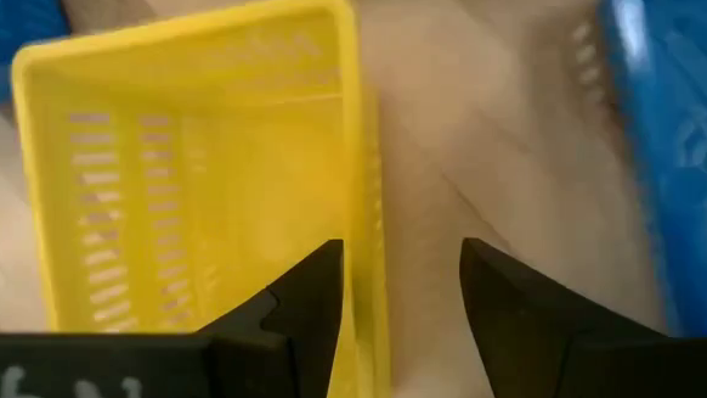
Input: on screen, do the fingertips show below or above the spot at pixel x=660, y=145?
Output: The fingertips appear below the spot at pixel x=660, y=145 in the photo.
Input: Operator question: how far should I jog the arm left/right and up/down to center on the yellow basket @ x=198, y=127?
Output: You'd go 8.4 centimeters left and 2.1 centimeters up.
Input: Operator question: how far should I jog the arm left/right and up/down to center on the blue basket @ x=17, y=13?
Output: You'd go 16.0 centimeters left and 6.7 centimeters up.
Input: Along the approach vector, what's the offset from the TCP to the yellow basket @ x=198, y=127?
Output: That'd be 7.3 centimeters.
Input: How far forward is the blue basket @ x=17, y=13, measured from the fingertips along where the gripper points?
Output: I'd say 8.7 centimeters.
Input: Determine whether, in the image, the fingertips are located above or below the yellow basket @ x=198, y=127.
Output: The fingertips appear below the yellow basket @ x=198, y=127 in the image.
